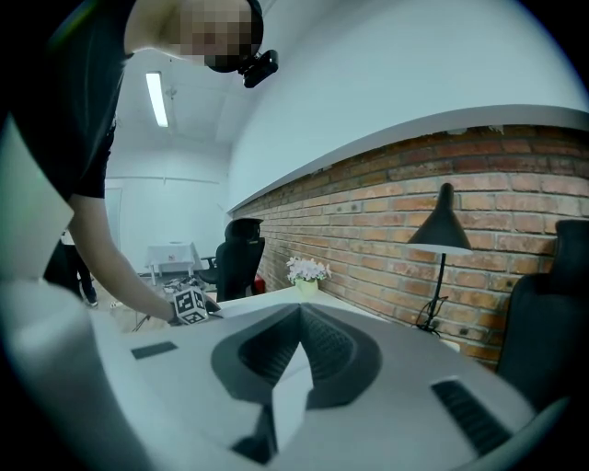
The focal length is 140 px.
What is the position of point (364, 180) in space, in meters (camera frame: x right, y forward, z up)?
(0.296, 0.556, 0.232)

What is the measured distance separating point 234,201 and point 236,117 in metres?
1.67

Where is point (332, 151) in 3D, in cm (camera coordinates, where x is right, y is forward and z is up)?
(14.7, 52.8, 34.7)

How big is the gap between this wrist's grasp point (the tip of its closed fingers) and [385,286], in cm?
54.4

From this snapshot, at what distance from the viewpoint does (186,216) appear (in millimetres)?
2540

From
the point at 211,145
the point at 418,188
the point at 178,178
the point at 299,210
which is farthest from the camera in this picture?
the point at 211,145

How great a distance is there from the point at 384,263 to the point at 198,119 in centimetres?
373.3

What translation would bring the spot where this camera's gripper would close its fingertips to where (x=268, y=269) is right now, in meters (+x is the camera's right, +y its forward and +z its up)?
(-0.300, 1.284, -0.329)

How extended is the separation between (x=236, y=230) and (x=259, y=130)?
1.17 metres

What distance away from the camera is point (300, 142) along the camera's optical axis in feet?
2.29

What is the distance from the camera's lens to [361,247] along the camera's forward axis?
1.903 ft

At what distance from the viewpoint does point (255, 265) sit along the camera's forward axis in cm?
110.7

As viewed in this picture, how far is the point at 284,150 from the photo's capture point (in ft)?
2.75

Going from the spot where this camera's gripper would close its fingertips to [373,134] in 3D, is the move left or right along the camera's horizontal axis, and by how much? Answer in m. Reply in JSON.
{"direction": "right", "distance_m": 0.264}

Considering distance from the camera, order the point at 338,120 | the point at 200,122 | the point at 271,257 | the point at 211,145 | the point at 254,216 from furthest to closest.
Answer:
the point at 211,145 → the point at 200,122 → the point at 254,216 → the point at 271,257 → the point at 338,120

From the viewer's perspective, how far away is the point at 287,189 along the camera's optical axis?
1082mm

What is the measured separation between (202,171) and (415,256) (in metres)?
3.81

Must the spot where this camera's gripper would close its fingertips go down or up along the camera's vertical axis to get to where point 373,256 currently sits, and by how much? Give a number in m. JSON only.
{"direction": "down", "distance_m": 0.043}

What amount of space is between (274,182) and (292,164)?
0.840 ft

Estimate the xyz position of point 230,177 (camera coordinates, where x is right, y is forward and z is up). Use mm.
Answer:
(-1411, 2619, 1178)

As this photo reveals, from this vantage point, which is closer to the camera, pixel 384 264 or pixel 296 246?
pixel 384 264

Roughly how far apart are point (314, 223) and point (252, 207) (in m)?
1.25

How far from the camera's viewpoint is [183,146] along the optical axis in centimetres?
239.1

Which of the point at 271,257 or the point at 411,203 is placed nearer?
the point at 411,203

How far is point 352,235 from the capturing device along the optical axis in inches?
24.19

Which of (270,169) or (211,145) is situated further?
(211,145)

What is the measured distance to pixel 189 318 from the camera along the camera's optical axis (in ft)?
0.95
